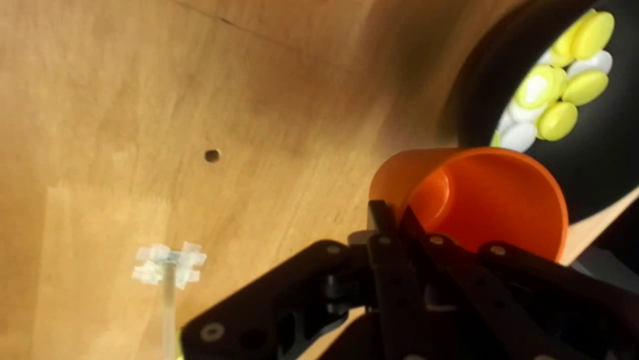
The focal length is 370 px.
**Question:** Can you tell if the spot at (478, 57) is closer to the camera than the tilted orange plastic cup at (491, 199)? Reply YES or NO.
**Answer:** NO

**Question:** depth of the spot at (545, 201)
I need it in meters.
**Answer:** Roughly 0.17 meters.

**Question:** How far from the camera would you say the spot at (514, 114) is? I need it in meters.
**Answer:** Somewhere near 0.27 meters.

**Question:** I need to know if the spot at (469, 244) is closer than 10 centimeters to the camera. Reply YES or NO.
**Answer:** NO

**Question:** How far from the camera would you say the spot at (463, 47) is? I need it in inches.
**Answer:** 9 inches or so.

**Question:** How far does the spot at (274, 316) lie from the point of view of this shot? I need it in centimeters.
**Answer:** The camera is 9 centimeters from the spot at (274, 316).

